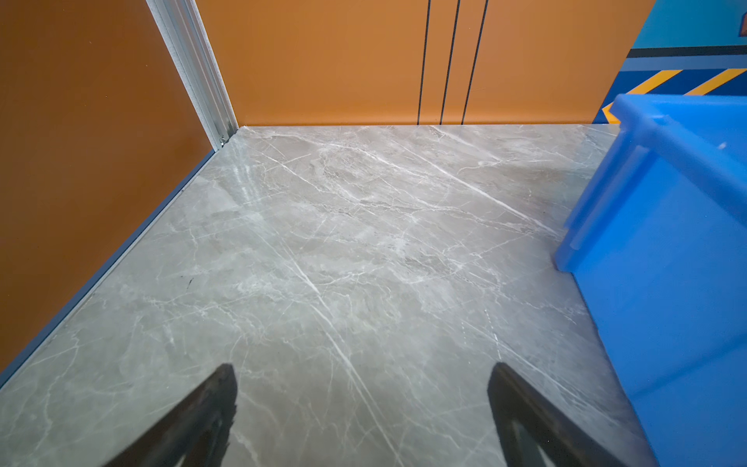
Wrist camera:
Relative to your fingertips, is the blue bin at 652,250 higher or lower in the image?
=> higher
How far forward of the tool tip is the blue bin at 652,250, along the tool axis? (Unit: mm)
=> 53 mm
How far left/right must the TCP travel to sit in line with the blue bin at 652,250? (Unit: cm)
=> 15.0 cm right
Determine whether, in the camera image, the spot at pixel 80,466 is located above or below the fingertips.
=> below
